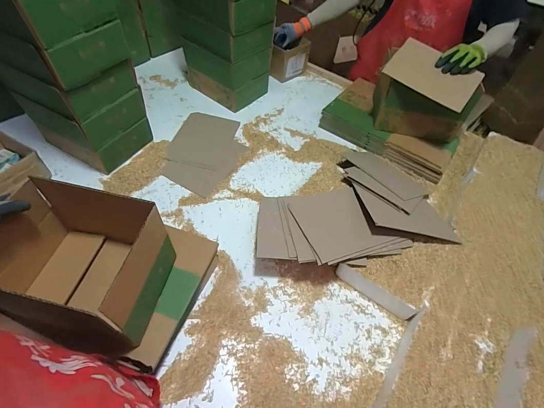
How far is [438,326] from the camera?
1.956ft

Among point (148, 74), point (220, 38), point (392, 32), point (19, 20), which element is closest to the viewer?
point (19, 20)

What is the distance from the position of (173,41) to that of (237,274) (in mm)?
1001

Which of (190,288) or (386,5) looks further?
(386,5)

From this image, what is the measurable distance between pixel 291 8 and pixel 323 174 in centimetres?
167.3

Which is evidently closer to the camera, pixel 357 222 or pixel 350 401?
pixel 350 401

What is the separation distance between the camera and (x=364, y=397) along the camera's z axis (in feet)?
1.88

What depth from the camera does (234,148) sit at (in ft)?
3.15

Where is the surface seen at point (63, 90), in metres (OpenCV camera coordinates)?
(-0.446, -0.242, 0.643)

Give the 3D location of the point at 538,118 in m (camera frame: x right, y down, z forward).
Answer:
(1.836, -0.593, 2.071)

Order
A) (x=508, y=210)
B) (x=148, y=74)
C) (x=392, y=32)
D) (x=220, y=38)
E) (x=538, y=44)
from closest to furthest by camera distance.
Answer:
(x=508, y=210)
(x=220, y=38)
(x=392, y=32)
(x=148, y=74)
(x=538, y=44)

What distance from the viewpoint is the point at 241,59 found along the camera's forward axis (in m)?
0.96

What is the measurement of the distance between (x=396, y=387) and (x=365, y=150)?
695 millimetres

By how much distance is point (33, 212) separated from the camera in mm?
560

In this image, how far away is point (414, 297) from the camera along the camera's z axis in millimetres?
630

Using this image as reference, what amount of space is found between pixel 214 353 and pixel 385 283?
383mm

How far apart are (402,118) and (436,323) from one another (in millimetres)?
599

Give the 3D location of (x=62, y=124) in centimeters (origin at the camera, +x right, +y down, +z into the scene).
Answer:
(-50.9, -19.4, 73.2)

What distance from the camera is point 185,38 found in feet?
3.33

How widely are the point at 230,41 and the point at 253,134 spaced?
0.928ft

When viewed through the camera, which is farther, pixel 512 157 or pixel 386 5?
pixel 386 5

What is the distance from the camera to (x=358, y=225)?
0.69 metres

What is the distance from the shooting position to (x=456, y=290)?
646 mm
